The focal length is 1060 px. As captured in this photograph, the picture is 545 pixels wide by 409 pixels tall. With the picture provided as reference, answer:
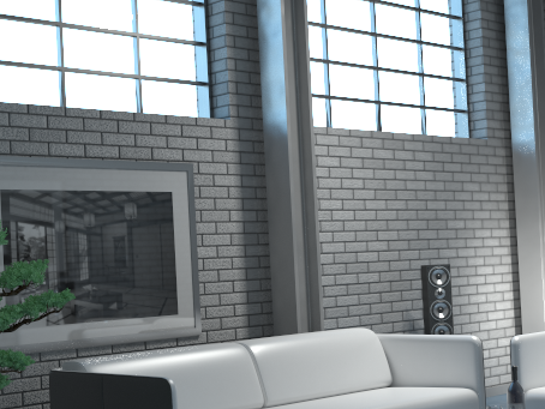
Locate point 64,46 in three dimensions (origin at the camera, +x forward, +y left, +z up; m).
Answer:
(5.93, 1.17, 0.89)

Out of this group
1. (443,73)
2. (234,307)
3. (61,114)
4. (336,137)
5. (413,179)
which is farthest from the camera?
(443,73)

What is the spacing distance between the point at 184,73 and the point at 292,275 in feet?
4.61

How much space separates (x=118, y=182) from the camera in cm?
586

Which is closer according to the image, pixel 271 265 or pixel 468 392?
pixel 468 392

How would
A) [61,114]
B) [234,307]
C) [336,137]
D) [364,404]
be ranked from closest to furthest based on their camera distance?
1. [364,404]
2. [61,114]
3. [234,307]
4. [336,137]

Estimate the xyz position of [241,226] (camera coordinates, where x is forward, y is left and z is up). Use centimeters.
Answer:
(655, 19, -13)

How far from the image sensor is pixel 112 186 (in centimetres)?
583

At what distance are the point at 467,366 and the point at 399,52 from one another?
3.07 meters

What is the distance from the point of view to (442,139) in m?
8.13

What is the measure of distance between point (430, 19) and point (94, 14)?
3.28m

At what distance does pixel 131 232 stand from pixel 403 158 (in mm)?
2591

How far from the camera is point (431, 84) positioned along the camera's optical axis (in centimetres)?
842

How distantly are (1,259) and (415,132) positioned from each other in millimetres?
3920

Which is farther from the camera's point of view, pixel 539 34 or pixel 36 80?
pixel 539 34

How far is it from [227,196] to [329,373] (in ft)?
4.33

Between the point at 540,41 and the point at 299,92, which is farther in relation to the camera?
the point at 540,41

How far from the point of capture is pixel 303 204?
21.8ft

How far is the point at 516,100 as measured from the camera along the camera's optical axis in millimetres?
8598

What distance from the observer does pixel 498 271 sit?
28.0 feet

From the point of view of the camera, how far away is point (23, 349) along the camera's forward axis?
532 centimetres

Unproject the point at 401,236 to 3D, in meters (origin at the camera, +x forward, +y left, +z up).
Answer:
(7.68, -0.91, -0.23)

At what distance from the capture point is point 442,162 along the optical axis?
8.11 metres
